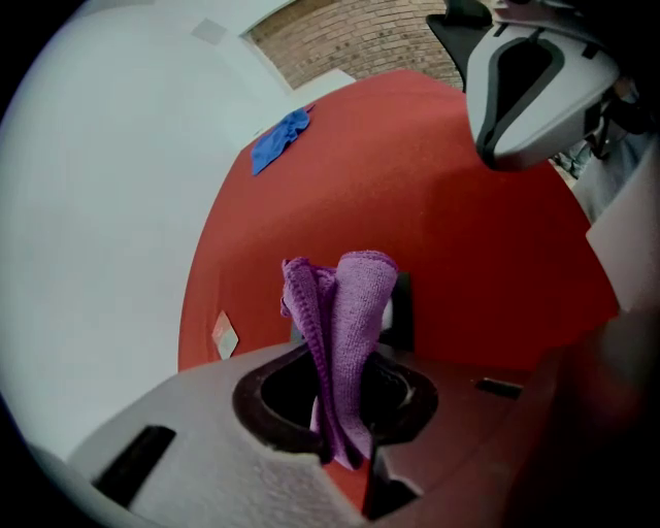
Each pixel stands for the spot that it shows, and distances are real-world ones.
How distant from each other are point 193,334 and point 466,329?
475mm

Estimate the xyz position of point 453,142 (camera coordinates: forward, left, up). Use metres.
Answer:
(0.147, -0.165, 0.165)

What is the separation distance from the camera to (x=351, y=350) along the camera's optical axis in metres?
0.073

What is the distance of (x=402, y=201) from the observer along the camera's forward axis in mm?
156

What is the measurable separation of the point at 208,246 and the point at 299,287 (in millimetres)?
423

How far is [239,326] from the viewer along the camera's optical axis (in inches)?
8.13

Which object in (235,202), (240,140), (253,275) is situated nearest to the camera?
(253,275)

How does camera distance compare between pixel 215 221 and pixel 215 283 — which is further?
pixel 215 221

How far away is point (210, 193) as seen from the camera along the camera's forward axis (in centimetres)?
47.4

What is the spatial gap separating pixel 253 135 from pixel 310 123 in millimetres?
545

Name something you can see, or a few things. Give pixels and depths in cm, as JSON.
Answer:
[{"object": "purple cloth", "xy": [351, 308], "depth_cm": 8.2}]

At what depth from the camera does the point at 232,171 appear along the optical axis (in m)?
0.519

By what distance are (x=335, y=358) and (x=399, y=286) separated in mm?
77

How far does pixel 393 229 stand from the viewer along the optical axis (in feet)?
0.497

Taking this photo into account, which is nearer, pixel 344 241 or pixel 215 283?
pixel 344 241

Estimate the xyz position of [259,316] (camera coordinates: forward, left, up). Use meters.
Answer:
(0.195, 0.099, -0.072)

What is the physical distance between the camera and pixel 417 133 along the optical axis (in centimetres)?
18.0

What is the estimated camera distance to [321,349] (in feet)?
0.242
